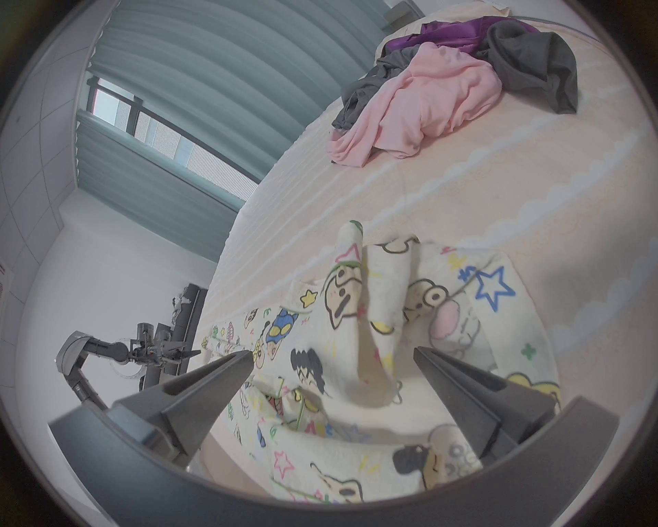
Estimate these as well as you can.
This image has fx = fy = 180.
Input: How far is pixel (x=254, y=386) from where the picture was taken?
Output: 7.1 in
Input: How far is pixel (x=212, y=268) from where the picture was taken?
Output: 94.8 in
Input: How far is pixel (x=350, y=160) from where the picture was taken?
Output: 10.6 in
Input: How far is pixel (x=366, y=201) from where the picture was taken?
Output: 8.3 in
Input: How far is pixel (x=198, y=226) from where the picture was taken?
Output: 74.4 in
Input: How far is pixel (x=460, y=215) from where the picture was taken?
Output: 4.7 in
